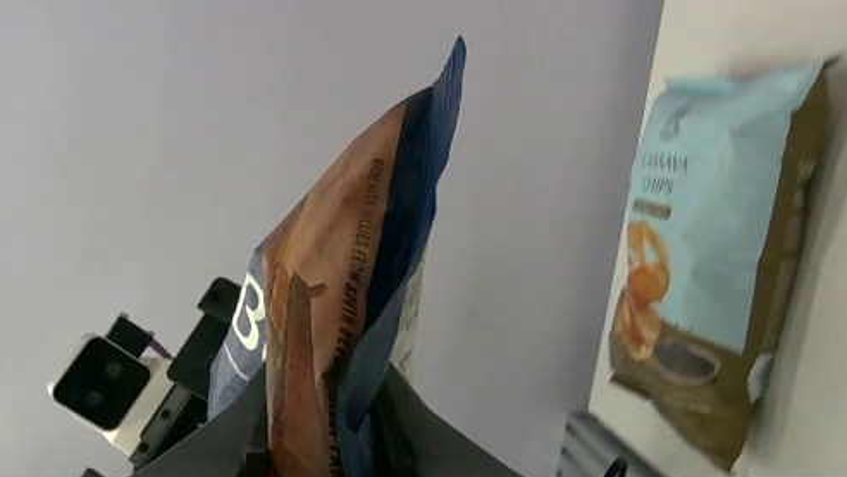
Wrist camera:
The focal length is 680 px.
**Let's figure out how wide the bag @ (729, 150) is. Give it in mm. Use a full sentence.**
The width across the bag @ (729, 150) works out to 114 mm.

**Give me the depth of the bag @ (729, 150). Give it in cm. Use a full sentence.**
The bag @ (729, 150) has a depth from the camera of 41.9 cm.

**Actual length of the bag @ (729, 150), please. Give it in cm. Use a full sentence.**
The maximum extent of the bag @ (729, 150) is roughly 23.7 cm.

